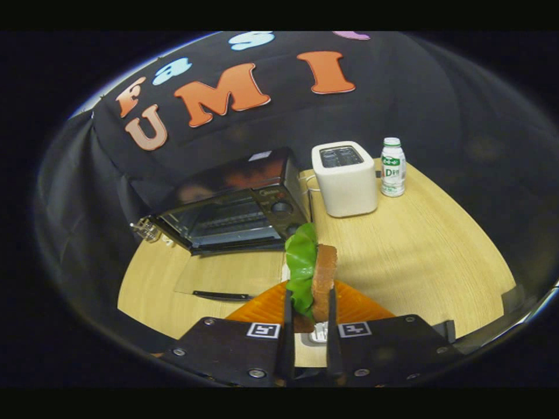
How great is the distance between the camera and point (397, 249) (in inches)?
11.98

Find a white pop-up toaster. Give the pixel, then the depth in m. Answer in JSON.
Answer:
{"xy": [345, 180], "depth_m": 0.343}

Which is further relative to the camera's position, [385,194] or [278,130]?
[278,130]

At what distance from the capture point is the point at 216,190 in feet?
1.16

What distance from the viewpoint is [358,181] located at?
0.34 metres

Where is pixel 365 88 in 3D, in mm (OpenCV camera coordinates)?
(285, -515, 508)

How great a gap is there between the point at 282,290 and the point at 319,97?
2.309ft

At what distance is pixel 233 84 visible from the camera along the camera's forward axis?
1.808ft

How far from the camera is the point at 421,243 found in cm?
29.1

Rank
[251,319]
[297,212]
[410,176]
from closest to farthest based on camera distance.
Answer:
[251,319] < [297,212] < [410,176]

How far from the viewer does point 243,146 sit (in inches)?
29.96

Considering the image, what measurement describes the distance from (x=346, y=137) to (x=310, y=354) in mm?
772

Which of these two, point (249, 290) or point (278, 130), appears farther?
point (278, 130)

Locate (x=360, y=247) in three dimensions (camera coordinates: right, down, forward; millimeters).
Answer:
(157, 86, 341)

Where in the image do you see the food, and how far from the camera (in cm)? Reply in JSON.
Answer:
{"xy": [311, 273], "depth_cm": 12.6}

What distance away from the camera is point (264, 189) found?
0.29 metres

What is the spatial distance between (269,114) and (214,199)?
0.51m

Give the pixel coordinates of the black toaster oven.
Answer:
(235, 201)

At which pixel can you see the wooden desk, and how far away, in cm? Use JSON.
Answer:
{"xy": [433, 256], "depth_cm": 26.0}

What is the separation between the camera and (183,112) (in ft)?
2.10

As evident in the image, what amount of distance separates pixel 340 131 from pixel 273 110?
27.0 centimetres

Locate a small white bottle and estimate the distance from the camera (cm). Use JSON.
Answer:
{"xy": [393, 167], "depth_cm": 36.6}

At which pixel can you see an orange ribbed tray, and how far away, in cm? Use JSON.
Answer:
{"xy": [360, 305], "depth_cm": 8.7}
